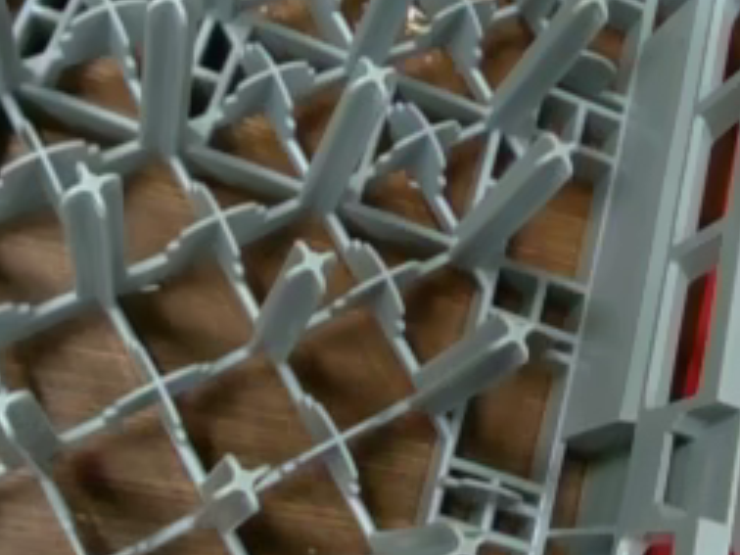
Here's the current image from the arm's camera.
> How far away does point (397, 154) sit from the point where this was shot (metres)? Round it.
0.32 m
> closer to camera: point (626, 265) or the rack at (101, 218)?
the rack at (101, 218)
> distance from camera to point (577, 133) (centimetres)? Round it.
34 cm
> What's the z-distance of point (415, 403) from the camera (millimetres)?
295 mm
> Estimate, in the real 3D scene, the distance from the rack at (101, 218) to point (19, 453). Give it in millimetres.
58 mm
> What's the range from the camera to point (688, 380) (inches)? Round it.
11 in
